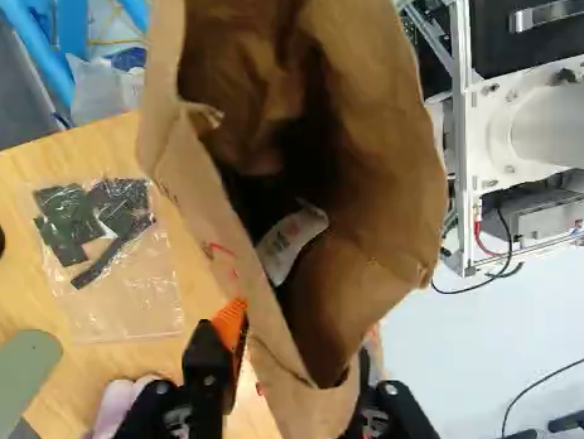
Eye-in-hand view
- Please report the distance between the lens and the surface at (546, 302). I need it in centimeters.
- 140.0 cm.
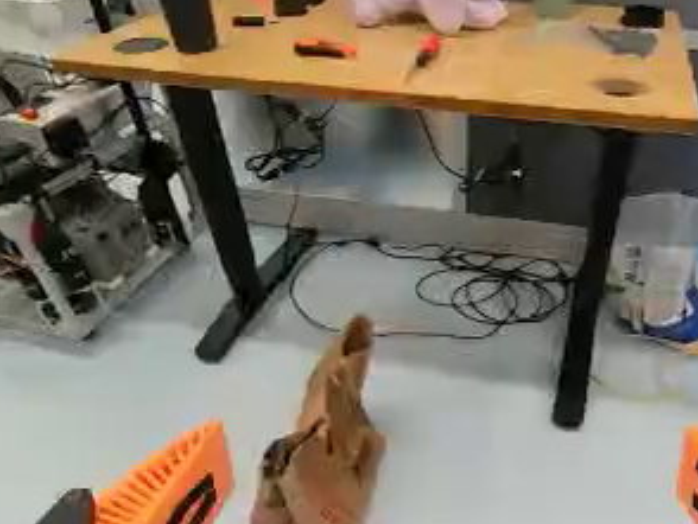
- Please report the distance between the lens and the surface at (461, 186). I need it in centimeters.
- 162.5 cm.
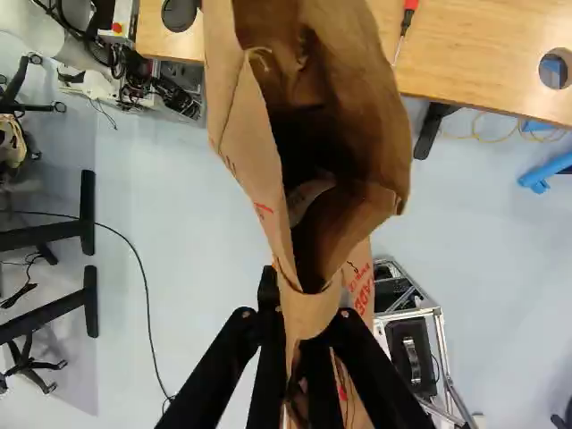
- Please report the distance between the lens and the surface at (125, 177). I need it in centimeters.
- 137.1 cm.
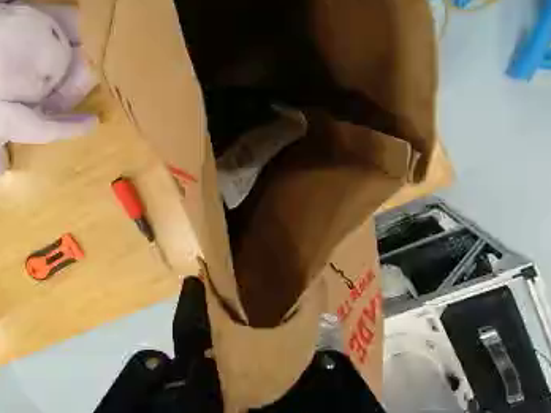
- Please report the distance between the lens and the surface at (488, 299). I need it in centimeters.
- 78.4 cm.
